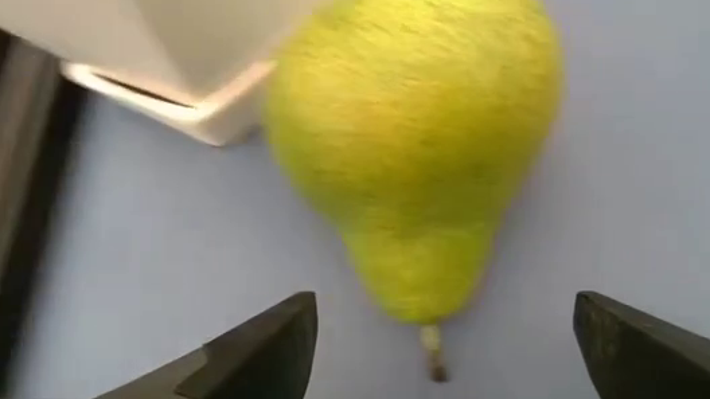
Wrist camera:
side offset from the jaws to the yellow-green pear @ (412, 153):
0.008 m to the left.
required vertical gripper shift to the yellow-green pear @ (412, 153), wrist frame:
0.040 m up.
